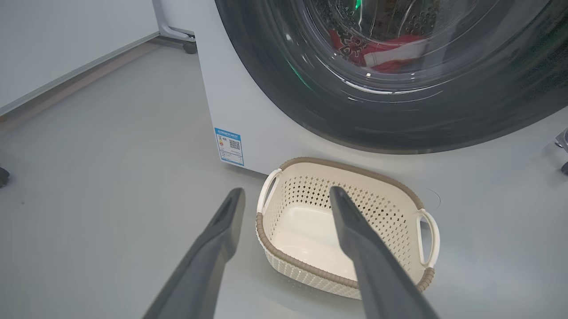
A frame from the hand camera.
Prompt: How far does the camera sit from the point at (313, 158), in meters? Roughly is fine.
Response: 0.39 meters.

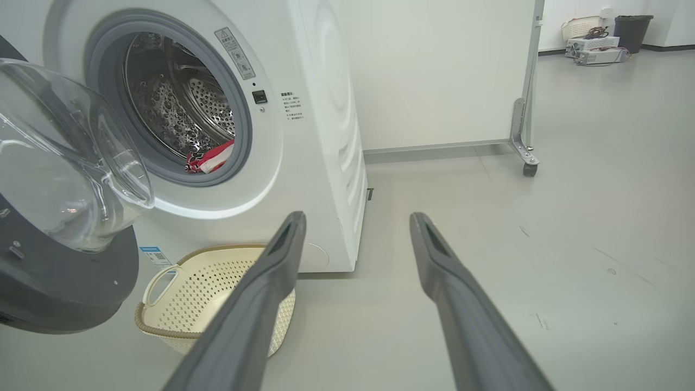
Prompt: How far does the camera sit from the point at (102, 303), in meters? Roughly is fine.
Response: 0.29 meters.

